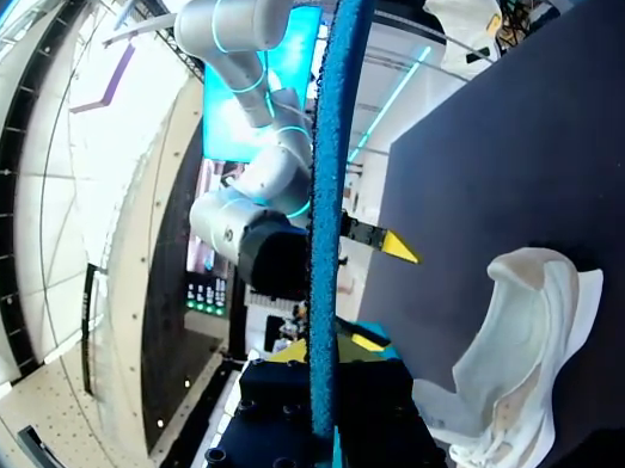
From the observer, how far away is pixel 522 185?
246mm

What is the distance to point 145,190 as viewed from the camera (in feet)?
15.590

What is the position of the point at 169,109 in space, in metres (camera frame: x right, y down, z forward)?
(-3.313, -2.848, 4.601)

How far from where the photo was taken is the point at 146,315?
5.012 meters

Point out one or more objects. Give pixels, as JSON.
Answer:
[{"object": "insole", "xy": [330, 185]}, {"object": "shoe", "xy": [520, 365]}]

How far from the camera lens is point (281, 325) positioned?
753.0cm

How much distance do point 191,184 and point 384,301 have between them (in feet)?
21.277

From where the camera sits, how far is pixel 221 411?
526.6 cm

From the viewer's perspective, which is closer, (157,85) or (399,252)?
(399,252)

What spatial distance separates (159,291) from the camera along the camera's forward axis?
545.5cm

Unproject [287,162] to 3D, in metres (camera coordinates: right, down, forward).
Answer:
(-0.041, -0.114, 0.394)

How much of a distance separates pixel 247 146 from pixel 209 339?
701.4 cm

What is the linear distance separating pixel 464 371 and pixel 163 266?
664.4cm

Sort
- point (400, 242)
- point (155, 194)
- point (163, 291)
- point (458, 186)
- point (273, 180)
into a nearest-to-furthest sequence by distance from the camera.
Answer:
point (400, 242)
point (273, 180)
point (458, 186)
point (155, 194)
point (163, 291)

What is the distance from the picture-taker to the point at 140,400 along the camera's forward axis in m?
4.516

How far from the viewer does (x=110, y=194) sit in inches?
158.71

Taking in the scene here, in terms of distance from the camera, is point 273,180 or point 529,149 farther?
point 273,180

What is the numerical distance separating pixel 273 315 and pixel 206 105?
23.115 feet
